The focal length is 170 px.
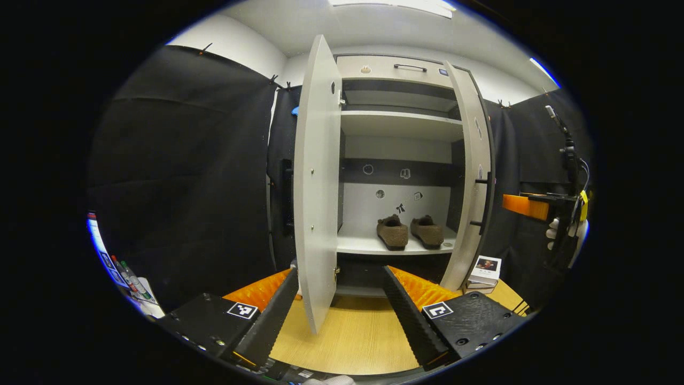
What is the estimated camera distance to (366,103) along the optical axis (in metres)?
0.610

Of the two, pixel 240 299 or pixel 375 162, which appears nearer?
pixel 240 299

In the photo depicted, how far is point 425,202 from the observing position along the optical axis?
69.2cm

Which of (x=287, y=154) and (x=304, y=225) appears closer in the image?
(x=304, y=225)

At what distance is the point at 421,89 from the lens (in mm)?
422

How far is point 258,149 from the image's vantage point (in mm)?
941

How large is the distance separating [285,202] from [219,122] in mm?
707

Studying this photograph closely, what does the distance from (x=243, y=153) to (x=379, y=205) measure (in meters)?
0.802

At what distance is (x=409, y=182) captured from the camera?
69.1 centimetres

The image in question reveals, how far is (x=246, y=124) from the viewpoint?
0.806 meters

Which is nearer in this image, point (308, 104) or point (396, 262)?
point (308, 104)

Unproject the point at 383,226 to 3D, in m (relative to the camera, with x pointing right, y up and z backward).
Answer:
(0.138, -0.117, -0.539)

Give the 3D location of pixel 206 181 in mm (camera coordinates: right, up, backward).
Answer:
(-668, 78, -648)

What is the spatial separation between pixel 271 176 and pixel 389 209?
0.784 metres

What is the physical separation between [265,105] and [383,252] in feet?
3.725

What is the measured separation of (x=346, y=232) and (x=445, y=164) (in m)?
0.550

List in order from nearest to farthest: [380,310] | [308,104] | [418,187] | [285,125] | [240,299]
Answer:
[240,299]
[308,104]
[380,310]
[418,187]
[285,125]

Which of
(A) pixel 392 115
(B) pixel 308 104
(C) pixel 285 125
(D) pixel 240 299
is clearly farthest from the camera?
(C) pixel 285 125

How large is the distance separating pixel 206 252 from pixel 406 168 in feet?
3.612

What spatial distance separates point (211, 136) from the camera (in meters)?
0.623

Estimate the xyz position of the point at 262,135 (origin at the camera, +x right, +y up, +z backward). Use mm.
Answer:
(-505, 430, -937)

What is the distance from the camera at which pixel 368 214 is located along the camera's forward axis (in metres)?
0.732

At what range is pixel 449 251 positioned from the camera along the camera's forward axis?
434 mm
